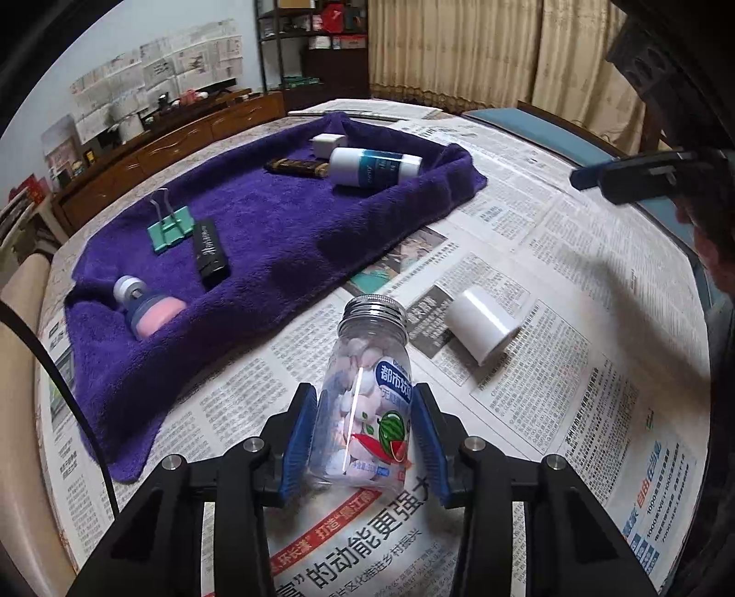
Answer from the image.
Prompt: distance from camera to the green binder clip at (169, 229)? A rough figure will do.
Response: 19 centimetres.

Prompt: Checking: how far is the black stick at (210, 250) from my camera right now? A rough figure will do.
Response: 17 centimetres.

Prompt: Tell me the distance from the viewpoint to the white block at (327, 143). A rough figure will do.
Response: 26 centimetres.

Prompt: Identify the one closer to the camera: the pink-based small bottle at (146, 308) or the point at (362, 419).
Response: The point at (362, 419).

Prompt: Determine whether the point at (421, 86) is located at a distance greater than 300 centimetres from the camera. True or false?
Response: False.

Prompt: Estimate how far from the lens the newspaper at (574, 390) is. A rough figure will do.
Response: 12 centimetres.

